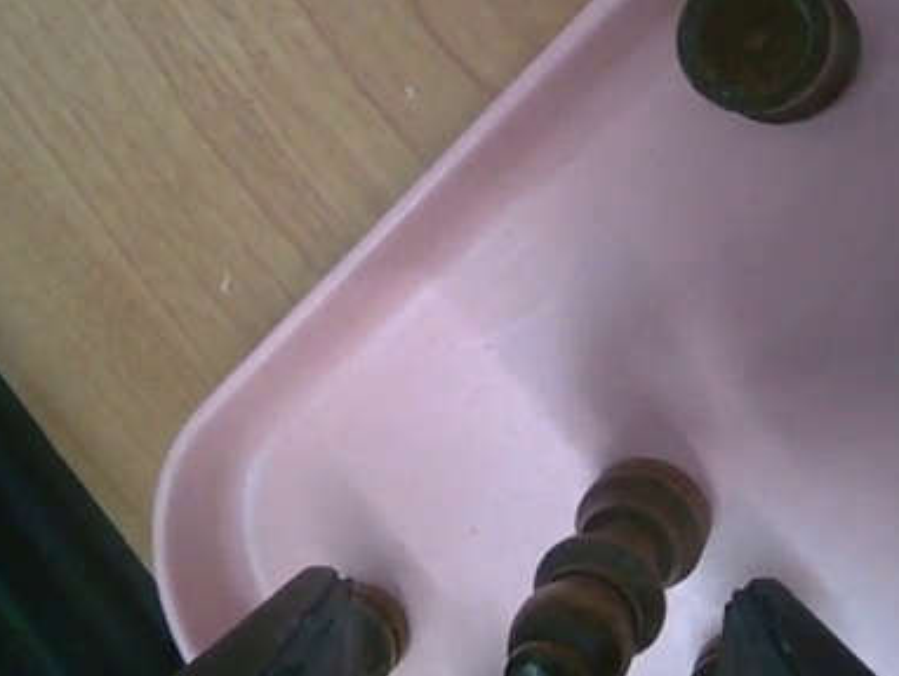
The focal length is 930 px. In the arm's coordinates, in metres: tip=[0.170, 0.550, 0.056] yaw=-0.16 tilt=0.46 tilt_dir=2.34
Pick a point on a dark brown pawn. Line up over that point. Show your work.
Dark brown pawn: pixel (596, 611)
Going straight down, the gripper lands at: (547, 624)
Offset right in the image: about 0.005 m
Offset up in the image: about 0.002 m
Image right, in the arm's axes = (cos(yaw), sin(yaw)) = (cos(-0.16), sin(-0.16)) = (0.987, -0.159)
Image up, in the arm's axes = (-sin(yaw), cos(yaw)) = (0.159, 0.987)
Move = offset right * image right + offset up * image up = 0.005 * (0.987, -0.159) + 0.002 * (0.159, 0.987) = (0.005, 0.001) m
Target = tip + move = (0.170, 0.550) + (0.005, 0.001) = (0.175, 0.551) m
Length of the move = sqrt(0.005^2 + 0.001^2) = 0.005 m
Lined up before moving (within 0.02 m)? 0.005 < 0.02, so yes
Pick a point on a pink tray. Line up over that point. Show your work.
Pink tray: pixel (634, 269)
Going straight down, the gripper lands at: (547, 624)
Offset right in the image: about -0.001 m
Offset up in the image: about 0.032 m
Image right, in the arm's axes = (cos(yaw), sin(yaw)) = (cos(-0.16), sin(-0.16)) = (0.987, -0.159)
Image up, in the arm's axes = (-sin(yaw), cos(yaw)) = (0.159, 0.987)
Move = offset right * image right + offset up * image up = -0.001 * (0.987, -0.159) + 0.032 * (0.159, 0.987) = (0.004, 0.032) m
Target = tip + move = (0.170, 0.550) + (0.004, 0.032) = (0.174, 0.582) m
Length of the move = sqrt(0.004^2 + 0.032^2) = 0.032 m
Lined up before moving (within 0.02 m)? 0.032 >= 0.02, so no
